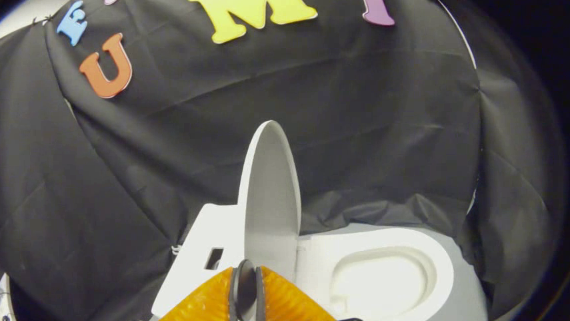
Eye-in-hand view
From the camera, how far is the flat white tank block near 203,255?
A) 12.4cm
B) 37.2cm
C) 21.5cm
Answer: B) 37.2cm
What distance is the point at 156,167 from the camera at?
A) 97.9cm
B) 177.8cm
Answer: A) 97.9cm
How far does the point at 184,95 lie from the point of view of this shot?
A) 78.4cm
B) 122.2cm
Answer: A) 78.4cm
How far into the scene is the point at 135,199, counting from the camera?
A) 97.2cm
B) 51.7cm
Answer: A) 97.2cm
